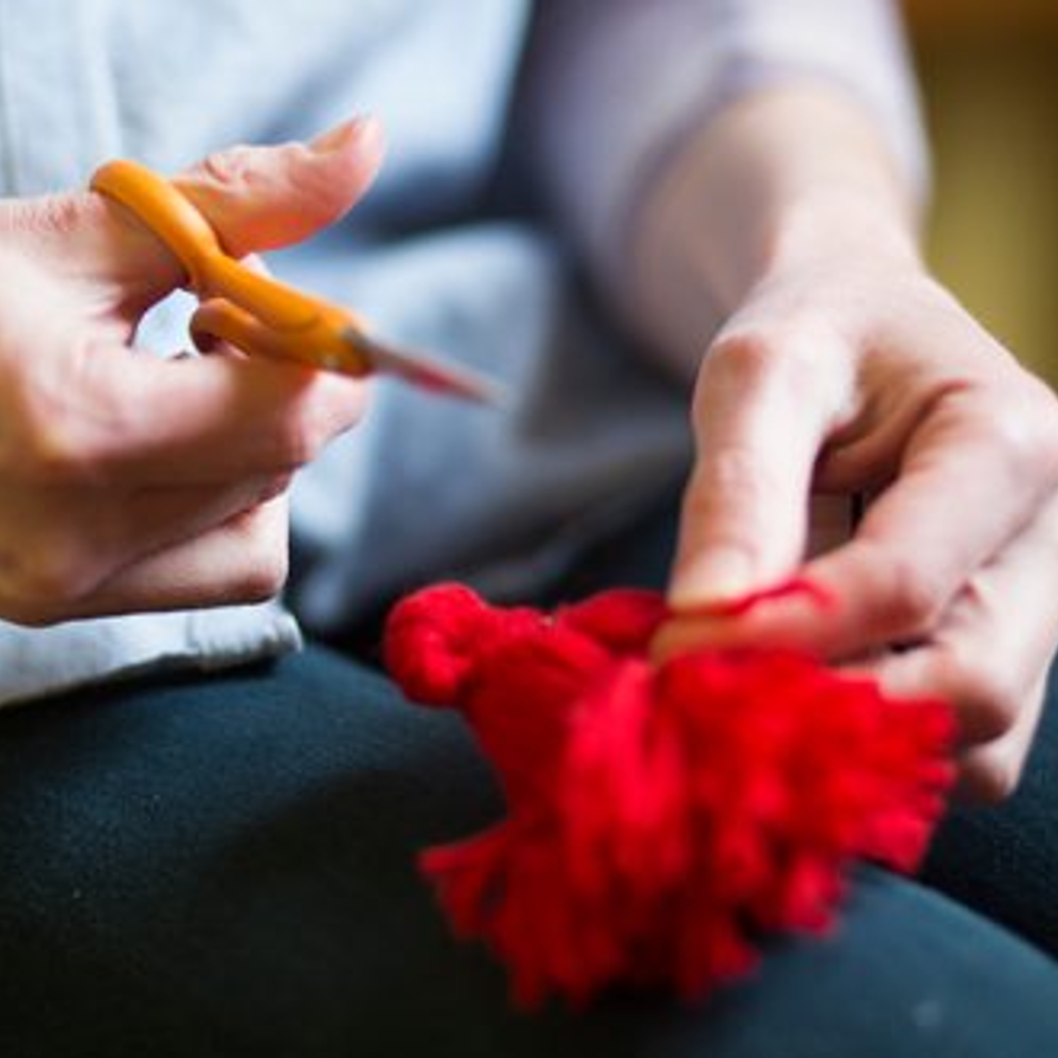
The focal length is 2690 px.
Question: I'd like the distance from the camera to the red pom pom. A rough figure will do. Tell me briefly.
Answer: The red pom pom sits 45 centimetres from the camera.

